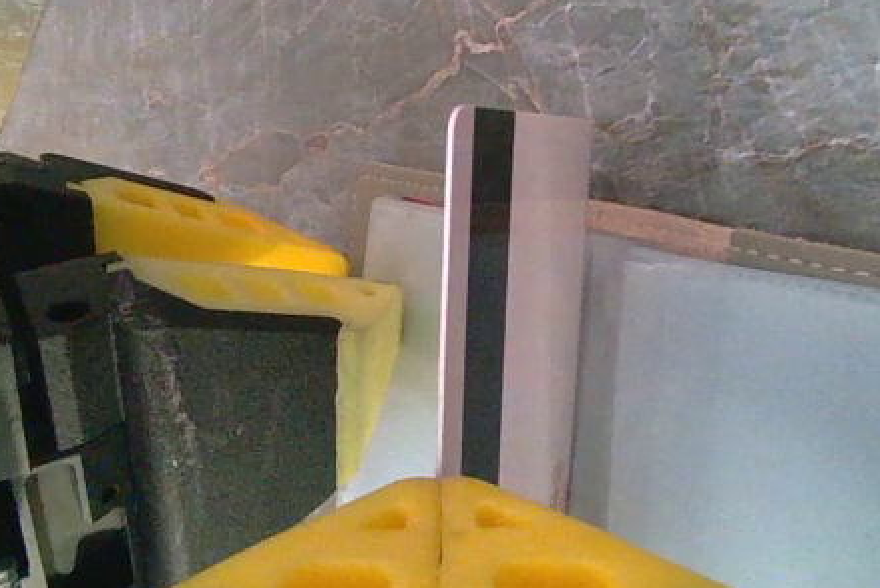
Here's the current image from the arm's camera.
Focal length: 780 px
Q: Forward gap along the approach axis between gripper tips and the open card holder at (795, 429) (inches)? Return JSON.
A: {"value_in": 0.9}
Q: Report fingertip-to-credit card at (516, 270) range. [inches] Return JSON.
A: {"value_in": 1.6}
Q: Exercise: find the lateral displacement from the fingertips to the open card holder at (795, 429). [inches] Return JSON. Use signs: + is right.
A: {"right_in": 2.1}
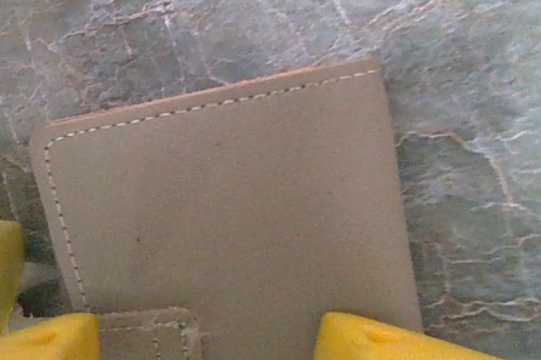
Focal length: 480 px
Q: Forward gap along the approach axis between gripper tips and the card holder at (228, 184) (inches)? Return JSON.
A: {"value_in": 0.5}
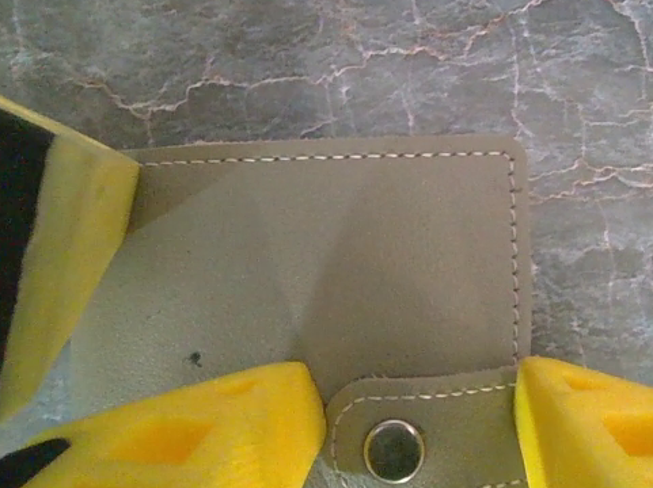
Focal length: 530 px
Q: Forward gap along the approach axis between gripper tips and the wallet at (329, 255) (inches)? Return JSON.
A: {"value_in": 0.3}
